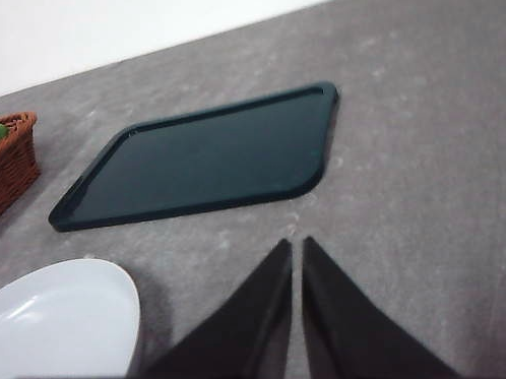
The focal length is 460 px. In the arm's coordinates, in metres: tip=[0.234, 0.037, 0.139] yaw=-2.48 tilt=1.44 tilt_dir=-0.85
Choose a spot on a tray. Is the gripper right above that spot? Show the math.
Tray: at (204, 161)
Going straight down, the gripper lands: below the picture
Gap right in the picture ≈ -0.129 m
Gap up in the picture ≈ 0.267 m
Picture right, in the arm's axes = (cos(yaw), sin(yaw)) = (cos(-2.48), sin(-2.48)) = (-0.789, -0.614)
Picture up, in the arm's axes = (-sin(yaw), cos(yaw)) = (0.614, -0.789)
Move = gap right · picture right + gap up · picture up = -0.129 · (-0.789, -0.614) + 0.267 · (0.614, -0.789) = (0.266, -0.131) m
New position = tip + move = (0.234, 0.037) + (0.266, -0.131) = (0.500, -0.094) m
Length of the move = √(0.266² + (-0.131)²) = 0.297 m
Lined up (within 0.02 m)? 0.297 ≥ 0.02, so no
